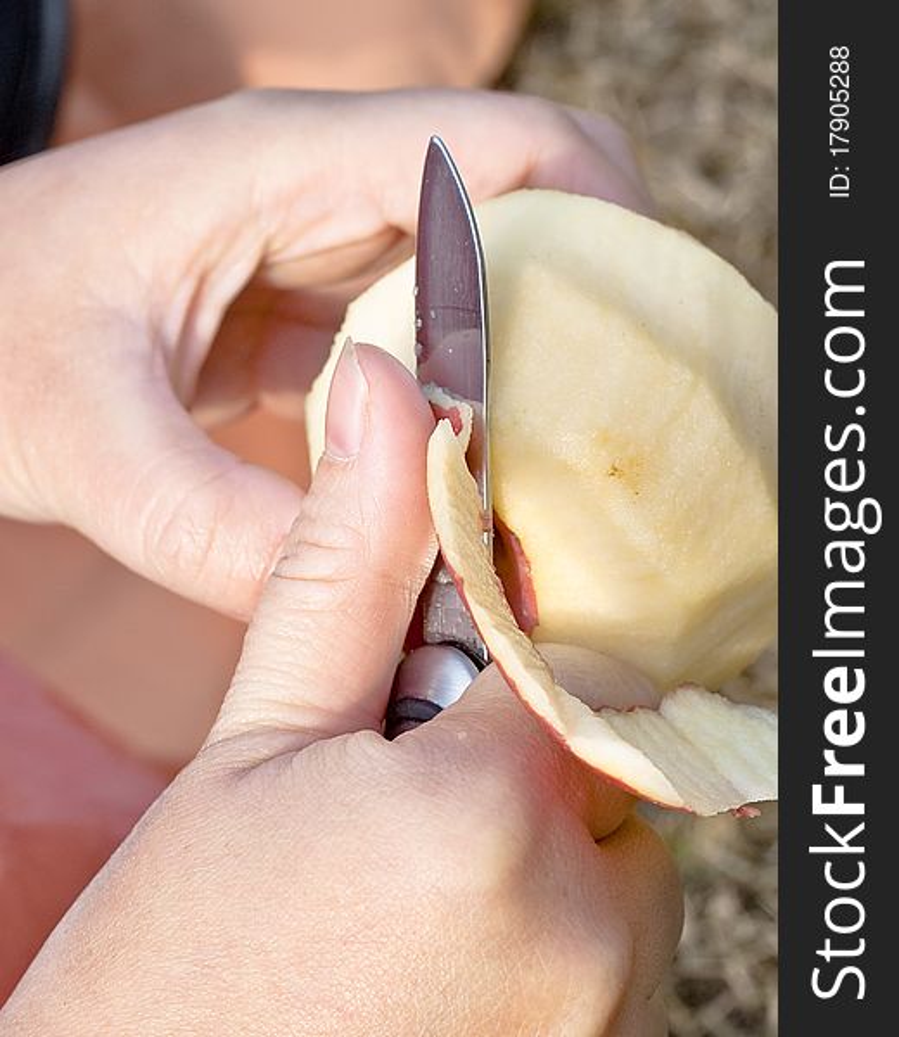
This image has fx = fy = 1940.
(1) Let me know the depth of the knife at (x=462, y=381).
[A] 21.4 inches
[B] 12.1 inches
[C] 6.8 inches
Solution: B
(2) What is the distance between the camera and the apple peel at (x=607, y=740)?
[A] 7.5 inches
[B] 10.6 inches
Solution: B
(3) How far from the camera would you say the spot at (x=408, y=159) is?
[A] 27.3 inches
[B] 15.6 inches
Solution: B
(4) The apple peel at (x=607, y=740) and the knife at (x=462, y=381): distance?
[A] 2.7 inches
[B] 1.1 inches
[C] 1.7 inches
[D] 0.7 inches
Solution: A
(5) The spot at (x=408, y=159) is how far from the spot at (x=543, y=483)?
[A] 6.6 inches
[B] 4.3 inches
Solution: B
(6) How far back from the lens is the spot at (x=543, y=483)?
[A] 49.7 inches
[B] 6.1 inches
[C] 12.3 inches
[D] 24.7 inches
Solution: C
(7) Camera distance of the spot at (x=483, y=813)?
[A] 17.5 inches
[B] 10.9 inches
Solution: B
